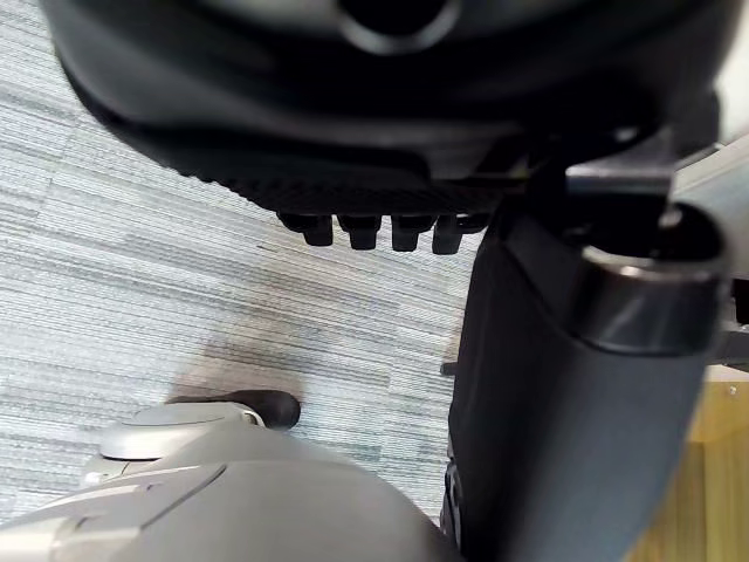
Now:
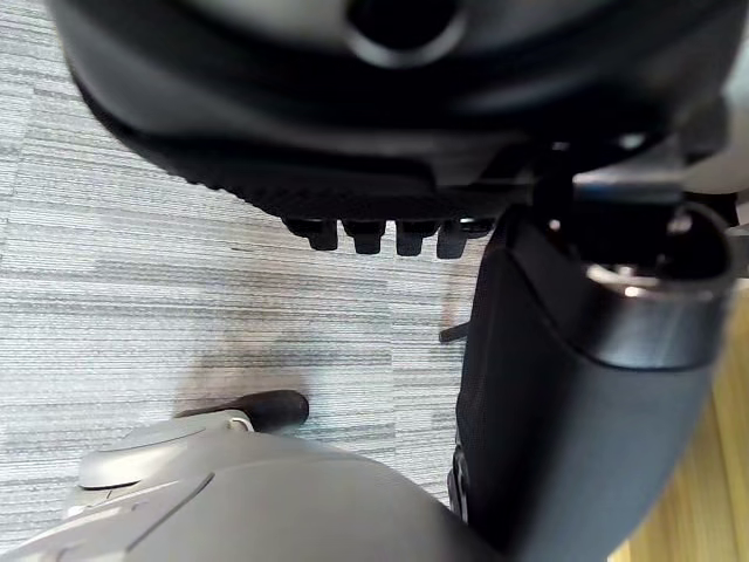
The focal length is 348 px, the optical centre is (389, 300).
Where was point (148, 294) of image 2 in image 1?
[168, 275]
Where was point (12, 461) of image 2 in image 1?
[3, 414]
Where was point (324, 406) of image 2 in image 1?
[315, 417]
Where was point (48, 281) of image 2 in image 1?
[76, 245]
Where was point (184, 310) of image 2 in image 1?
[199, 297]
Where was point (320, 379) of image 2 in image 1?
[316, 389]
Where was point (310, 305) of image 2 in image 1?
[321, 314]
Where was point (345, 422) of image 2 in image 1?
[333, 436]
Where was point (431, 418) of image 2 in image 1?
[418, 449]
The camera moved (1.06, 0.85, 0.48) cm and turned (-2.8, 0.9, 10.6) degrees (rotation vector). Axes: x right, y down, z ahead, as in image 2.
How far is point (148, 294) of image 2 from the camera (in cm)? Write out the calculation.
Same point in image 1: (168, 275)
Lens distortion: small
Corrected for the turn = (168, 275) rotated by (2.8, -0.9, -10.6) degrees = (157, 300)
Parallax in x = 157 - 148 = 9 px, too small to triangulate
Estimated depth ≈ 49.3 cm
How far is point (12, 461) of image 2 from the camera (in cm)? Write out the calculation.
Same point in image 1: (3, 414)
Lens distortion: too large to triangulate
Estimated depth ≈ 41.5 cm
